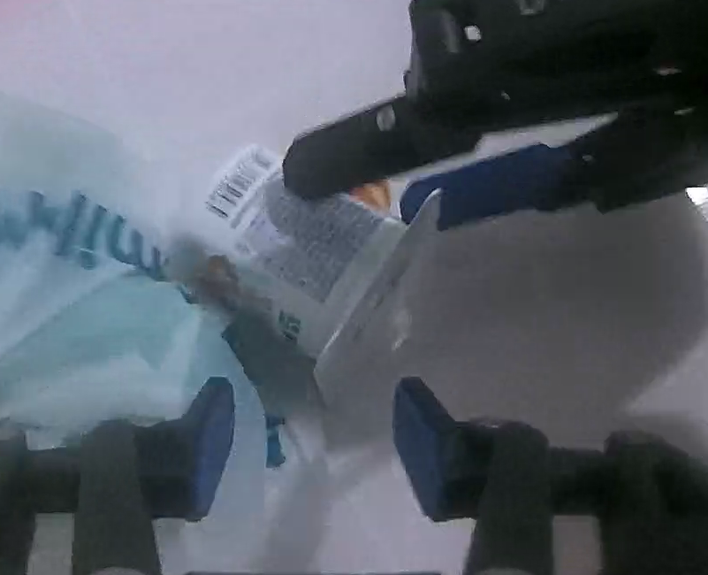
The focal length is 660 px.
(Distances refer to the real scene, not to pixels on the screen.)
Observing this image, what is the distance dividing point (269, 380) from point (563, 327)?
99 millimetres

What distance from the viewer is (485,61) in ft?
0.386

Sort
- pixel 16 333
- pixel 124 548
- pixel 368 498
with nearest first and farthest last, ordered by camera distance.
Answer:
pixel 124 548 → pixel 16 333 → pixel 368 498

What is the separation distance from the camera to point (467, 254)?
0.221 metres

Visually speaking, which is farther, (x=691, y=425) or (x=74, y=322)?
(x=691, y=425)

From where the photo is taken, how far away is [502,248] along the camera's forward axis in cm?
22.3

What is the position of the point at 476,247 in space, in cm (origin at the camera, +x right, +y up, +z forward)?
(4.2, 1.3, 22.3)

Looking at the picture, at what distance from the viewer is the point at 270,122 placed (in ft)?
0.781

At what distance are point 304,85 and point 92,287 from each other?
0.123 metres

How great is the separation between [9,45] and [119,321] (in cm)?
16.3

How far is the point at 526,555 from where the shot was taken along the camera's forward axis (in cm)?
7.0

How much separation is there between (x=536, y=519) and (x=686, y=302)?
176 mm

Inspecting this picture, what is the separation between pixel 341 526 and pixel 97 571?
148mm

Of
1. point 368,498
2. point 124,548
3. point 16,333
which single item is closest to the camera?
point 124,548

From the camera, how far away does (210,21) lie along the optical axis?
25.0 centimetres

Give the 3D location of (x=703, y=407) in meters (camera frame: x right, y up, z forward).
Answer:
(0.126, -0.045, 0.213)

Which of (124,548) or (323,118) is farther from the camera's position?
(323,118)

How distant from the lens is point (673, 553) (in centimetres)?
6.5

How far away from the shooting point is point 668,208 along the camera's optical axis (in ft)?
0.755

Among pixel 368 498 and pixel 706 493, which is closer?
pixel 706 493

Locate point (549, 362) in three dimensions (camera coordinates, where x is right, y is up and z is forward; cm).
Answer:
(6.5, -2.5, 21.3)

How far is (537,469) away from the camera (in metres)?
0.091

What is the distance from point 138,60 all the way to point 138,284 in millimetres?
118
